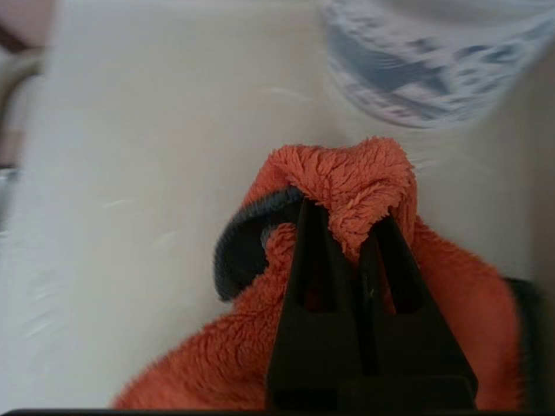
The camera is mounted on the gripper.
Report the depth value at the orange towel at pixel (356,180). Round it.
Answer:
The depth is 4 inches.
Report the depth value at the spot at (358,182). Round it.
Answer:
The depth is 4 inches.
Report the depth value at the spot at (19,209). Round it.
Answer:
The depth is 7 inches.
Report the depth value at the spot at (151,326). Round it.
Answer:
The depth is 6 inches.
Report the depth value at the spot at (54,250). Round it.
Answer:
The depth is 7 inches.
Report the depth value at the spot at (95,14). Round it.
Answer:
The depth is 8 inches.
